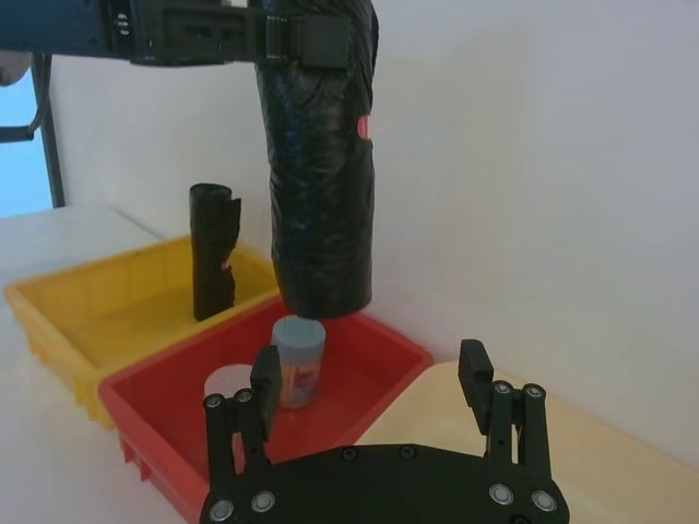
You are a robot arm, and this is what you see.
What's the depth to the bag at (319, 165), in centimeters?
The depth is 18.4 cm.
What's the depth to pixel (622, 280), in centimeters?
The depth is 33.2 cm.
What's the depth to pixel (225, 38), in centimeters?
The depth is 15.8 cm.
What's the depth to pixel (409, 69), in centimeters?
The depth is 38.3 cm.
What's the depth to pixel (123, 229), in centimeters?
The depth is 69.1 cm.
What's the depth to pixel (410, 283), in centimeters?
The depth is 44.5 cm.
